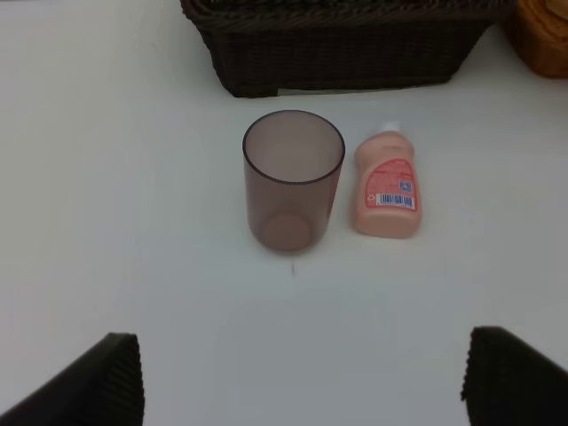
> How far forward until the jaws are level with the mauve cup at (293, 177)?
about 24.9 centimetres
